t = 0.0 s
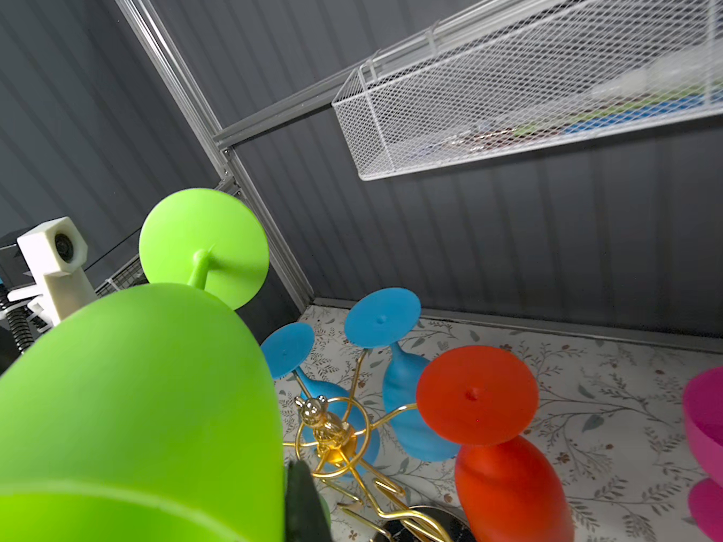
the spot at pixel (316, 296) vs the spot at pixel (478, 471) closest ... spot at pixel (478, 471)
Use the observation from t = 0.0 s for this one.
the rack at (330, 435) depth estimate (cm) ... 28.3
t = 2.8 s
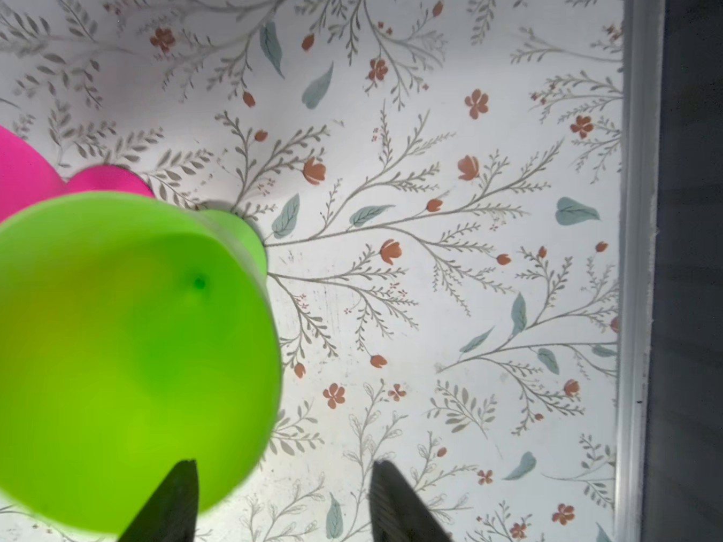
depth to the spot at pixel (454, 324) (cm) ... 27.8
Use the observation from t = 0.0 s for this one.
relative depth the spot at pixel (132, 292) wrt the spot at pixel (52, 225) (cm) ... -12.4
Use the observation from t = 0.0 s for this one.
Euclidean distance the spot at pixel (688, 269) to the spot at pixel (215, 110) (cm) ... 82.5
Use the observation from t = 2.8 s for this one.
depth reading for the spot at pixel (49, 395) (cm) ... 8.5
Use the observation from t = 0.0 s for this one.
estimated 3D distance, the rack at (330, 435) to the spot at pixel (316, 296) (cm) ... 77.0
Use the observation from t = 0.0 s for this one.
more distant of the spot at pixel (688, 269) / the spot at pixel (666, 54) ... spot at pixel (688, 269)
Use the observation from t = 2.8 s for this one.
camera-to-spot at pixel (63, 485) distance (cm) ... 7.7
